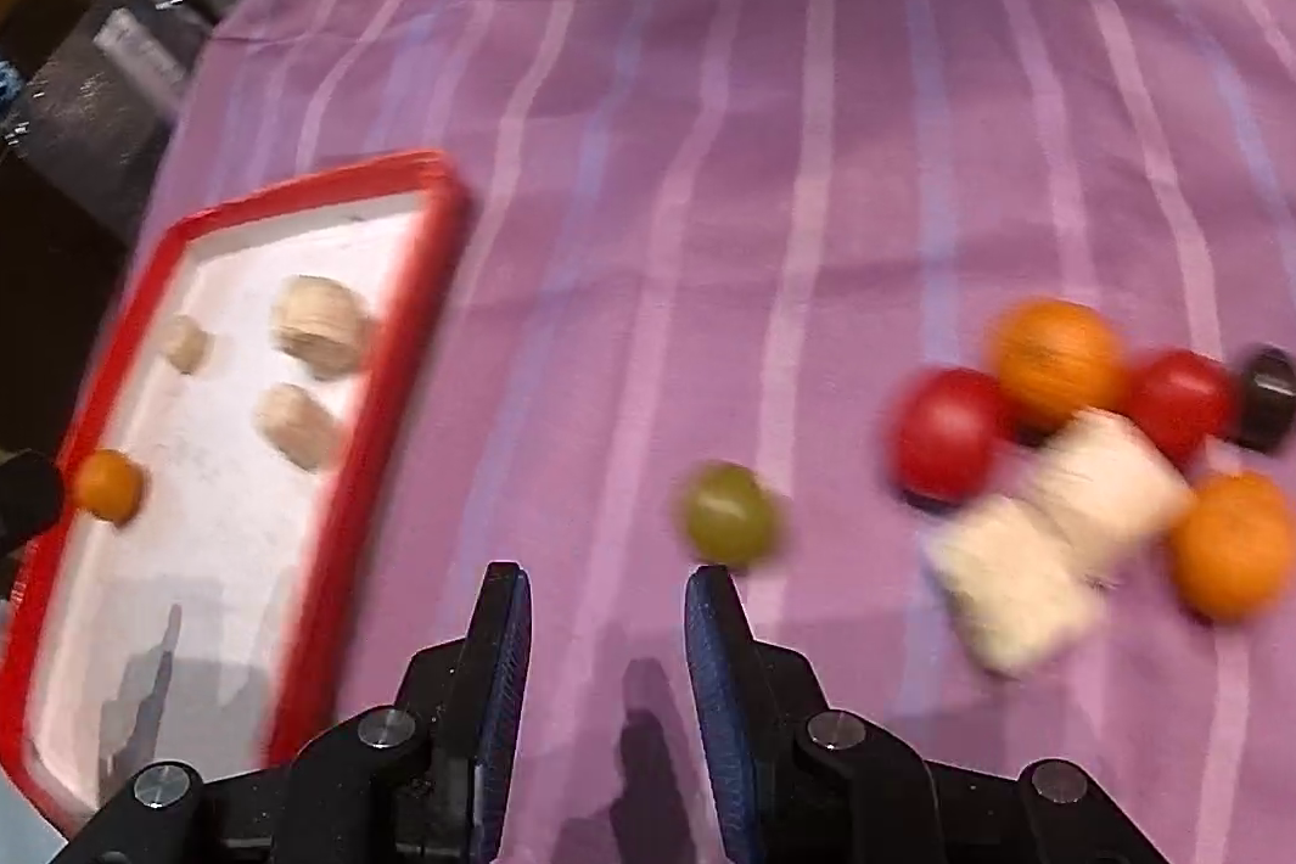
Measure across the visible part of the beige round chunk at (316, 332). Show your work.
Real span ≈ 3.2 cm
Endpoints: (297, 356), (351, 290)
Span in pixels = √((351 - 297)² + (356 - 290)²) = 85 px
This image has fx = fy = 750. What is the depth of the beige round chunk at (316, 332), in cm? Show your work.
Depth = focal length × real span / span in pixels = 750 × 3.2 / 85 = 28.2 cm
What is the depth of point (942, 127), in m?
0.225
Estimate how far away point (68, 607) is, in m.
0.289
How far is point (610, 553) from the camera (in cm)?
20.4
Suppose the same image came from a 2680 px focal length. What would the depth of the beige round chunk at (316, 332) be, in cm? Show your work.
Depth = focal length × real span / span in pixels = 2680 × 3.2 / 85 = 100.9 cm
